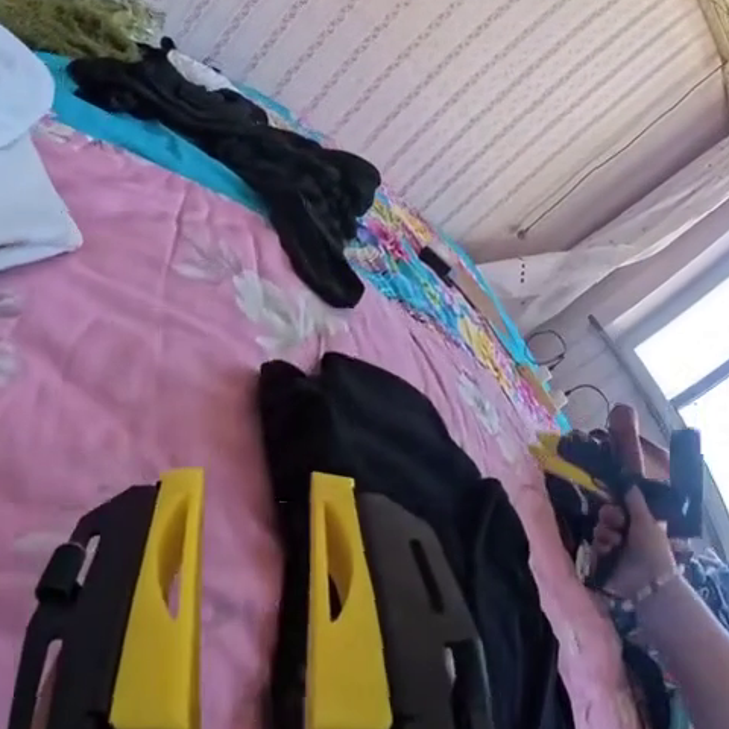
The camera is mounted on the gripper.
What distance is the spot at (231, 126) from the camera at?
55.3 centimetres

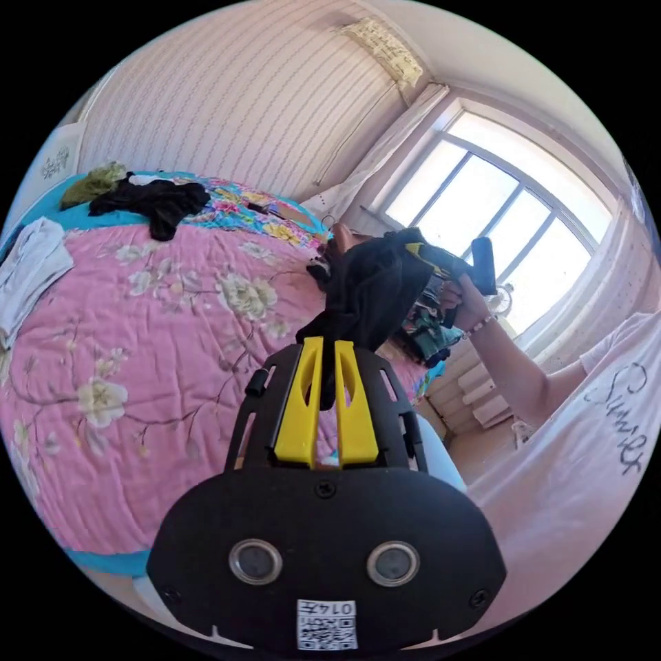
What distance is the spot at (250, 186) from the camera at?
123.4 centimetres

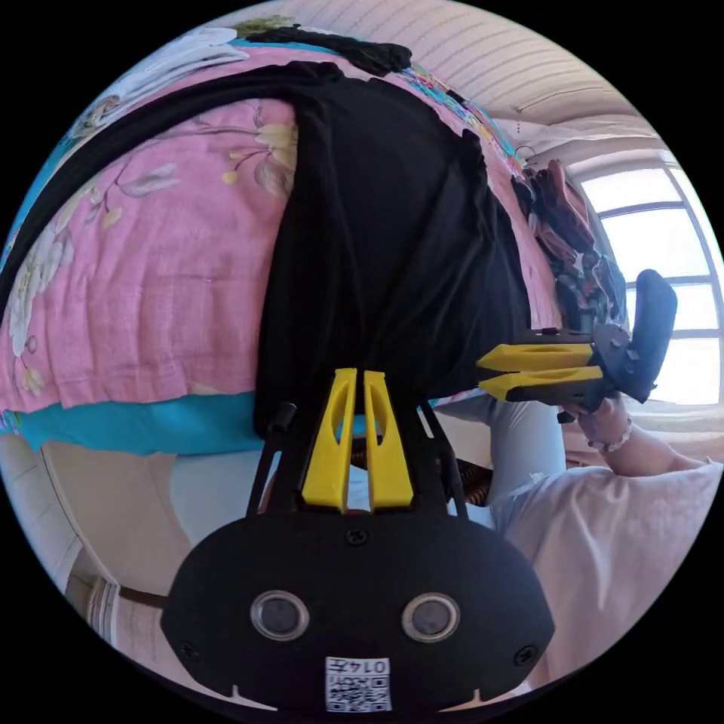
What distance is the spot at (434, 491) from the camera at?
6.1 centimetres

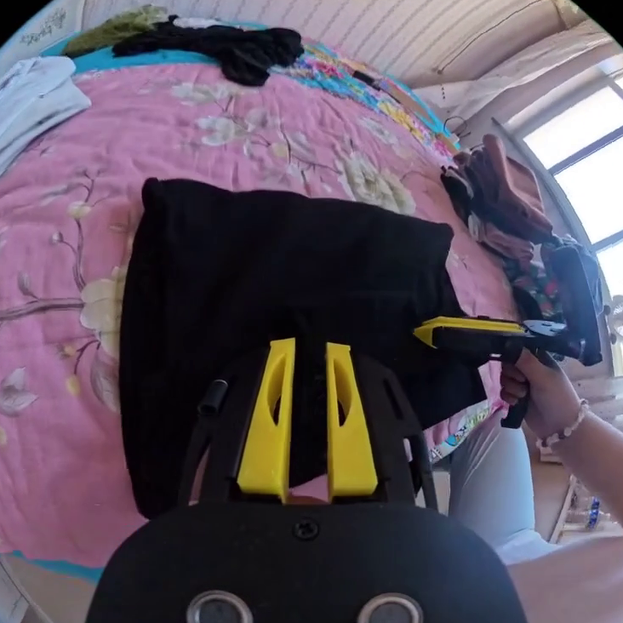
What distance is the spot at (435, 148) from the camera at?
67.7 centimetres

